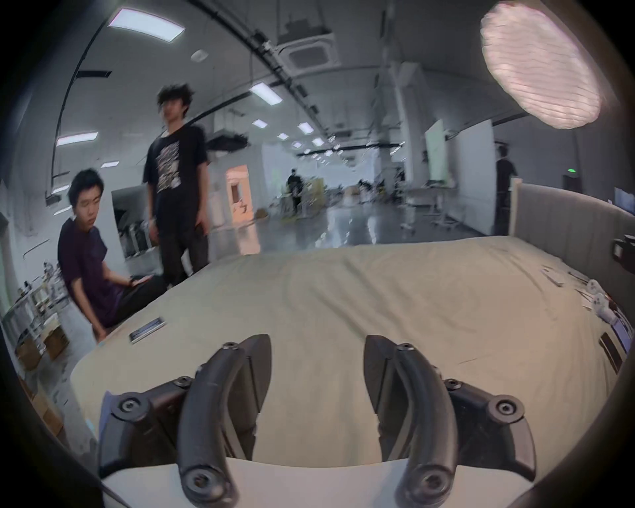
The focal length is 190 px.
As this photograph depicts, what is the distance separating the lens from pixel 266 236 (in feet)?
13.342

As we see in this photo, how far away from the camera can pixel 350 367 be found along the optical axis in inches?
12.62

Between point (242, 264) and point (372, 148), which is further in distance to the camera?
point (372, 148)

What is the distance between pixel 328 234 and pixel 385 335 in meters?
3.179

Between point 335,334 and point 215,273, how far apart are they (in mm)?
744

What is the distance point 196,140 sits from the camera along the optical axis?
826mm

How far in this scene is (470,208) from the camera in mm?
2531

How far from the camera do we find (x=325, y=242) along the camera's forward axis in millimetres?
3050

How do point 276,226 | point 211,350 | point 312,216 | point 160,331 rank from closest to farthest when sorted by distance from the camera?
1. point 211,350
2. point 160,331
3. point 276,226
4. point 312,216

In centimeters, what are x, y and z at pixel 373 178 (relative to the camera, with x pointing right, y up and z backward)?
(210.0, 287.7, -657.1)

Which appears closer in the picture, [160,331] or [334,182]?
[160,331]

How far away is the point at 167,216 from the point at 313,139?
23.720 ft

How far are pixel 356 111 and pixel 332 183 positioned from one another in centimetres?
318.0

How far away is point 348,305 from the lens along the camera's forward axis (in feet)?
1.707

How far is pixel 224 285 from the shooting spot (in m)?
0.733

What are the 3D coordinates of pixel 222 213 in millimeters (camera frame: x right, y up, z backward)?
(-3904, 1678, -6988)

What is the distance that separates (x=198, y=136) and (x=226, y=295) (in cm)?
95.2

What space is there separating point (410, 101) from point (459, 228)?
438.7 centimetres

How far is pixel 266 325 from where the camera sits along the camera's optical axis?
0.472 m

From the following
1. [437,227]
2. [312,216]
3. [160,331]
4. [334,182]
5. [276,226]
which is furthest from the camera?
[334,182]

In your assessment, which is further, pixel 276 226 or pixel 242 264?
pixel 276 226

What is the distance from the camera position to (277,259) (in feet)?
3.204

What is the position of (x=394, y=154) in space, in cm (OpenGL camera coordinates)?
(287.0, 375.0, -604.8)
